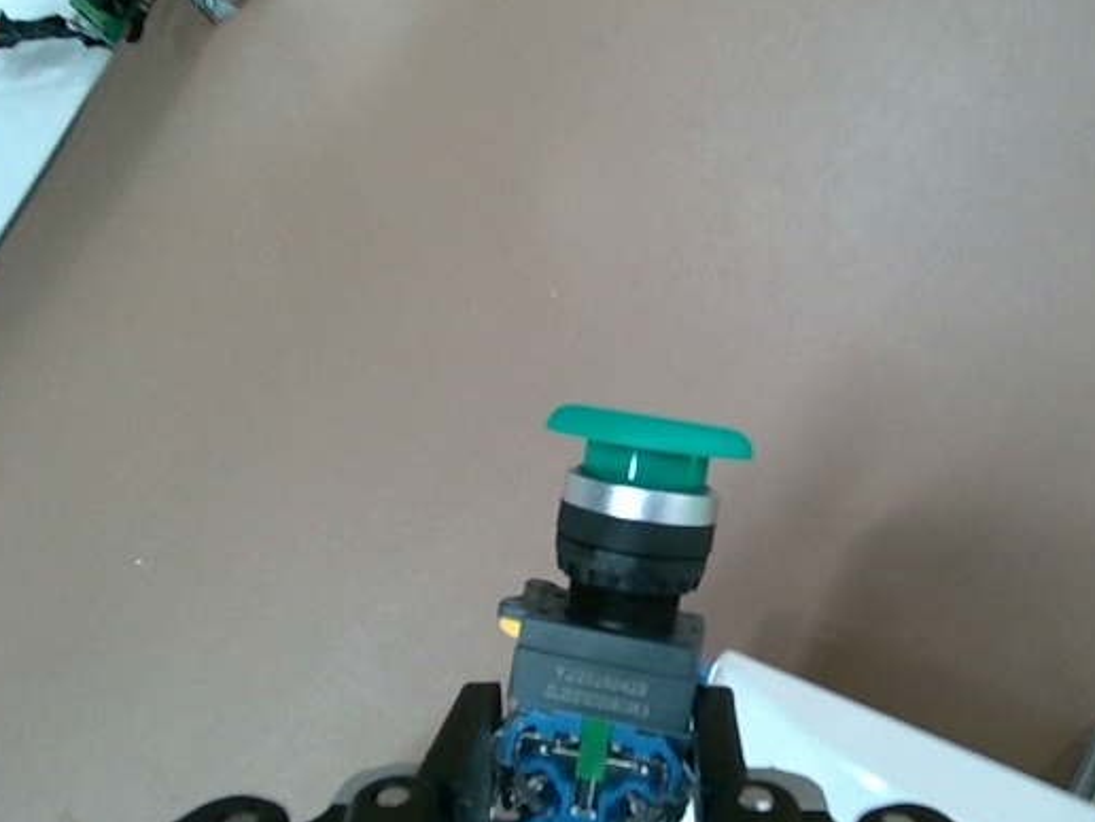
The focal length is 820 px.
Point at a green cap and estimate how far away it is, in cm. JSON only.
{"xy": [652, 453], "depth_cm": 14.6}
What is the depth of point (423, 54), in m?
0.415
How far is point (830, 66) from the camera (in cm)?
37.0
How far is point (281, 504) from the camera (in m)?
0.476
